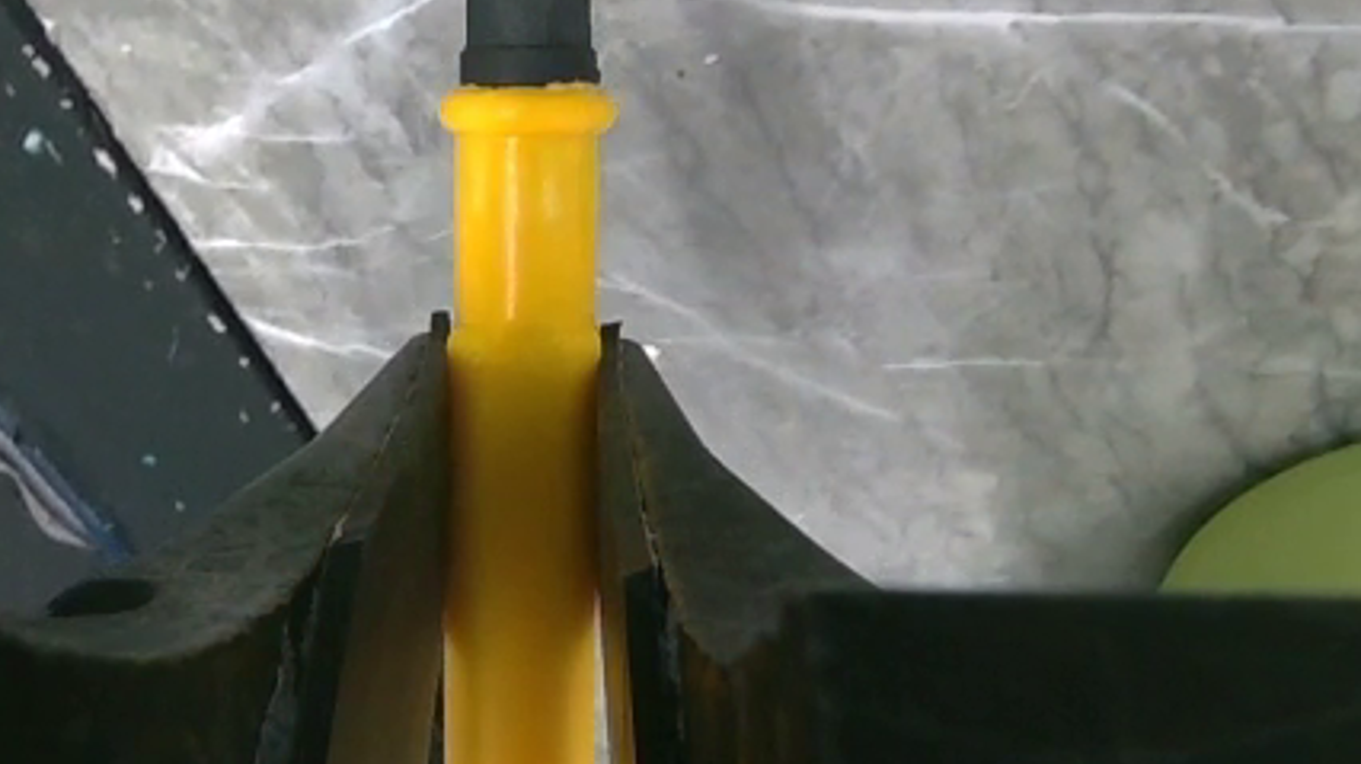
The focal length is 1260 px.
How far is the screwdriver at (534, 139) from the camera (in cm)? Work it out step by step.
True size ≈ 1.5 cm
Endpoints: (455, 139), (599, 139)
Size in the image = 599 − 455 = 144 px
Depth = focal length × true size ÷ size in the image = 1260 × 1.5 ÷ 144 = 13.1 cm
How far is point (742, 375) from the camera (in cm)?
25.5
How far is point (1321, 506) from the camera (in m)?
0.237
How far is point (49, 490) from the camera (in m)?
0.283
